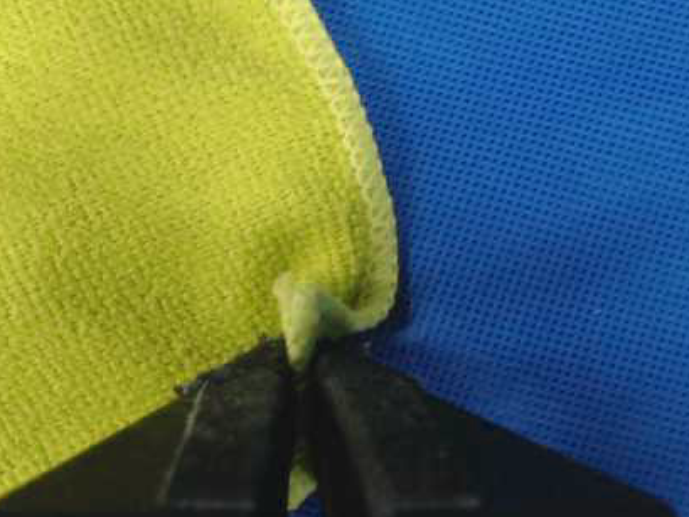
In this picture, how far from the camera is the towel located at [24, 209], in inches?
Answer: 6.3 in.
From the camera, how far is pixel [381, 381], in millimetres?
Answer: 131 mm.
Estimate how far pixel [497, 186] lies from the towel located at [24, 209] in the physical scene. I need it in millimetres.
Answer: 72 mm.
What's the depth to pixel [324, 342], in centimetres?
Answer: 14.4 cm.
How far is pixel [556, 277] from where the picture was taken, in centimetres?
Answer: 17.0 cm.
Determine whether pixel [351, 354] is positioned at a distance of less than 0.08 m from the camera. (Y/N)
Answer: N.
